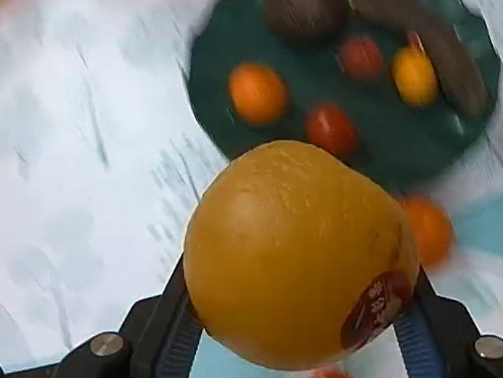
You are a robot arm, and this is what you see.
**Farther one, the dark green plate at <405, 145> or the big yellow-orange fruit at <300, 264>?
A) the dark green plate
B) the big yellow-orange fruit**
A) the dark green plate

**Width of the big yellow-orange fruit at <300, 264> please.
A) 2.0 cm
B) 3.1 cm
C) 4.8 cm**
C) 4.8 cm

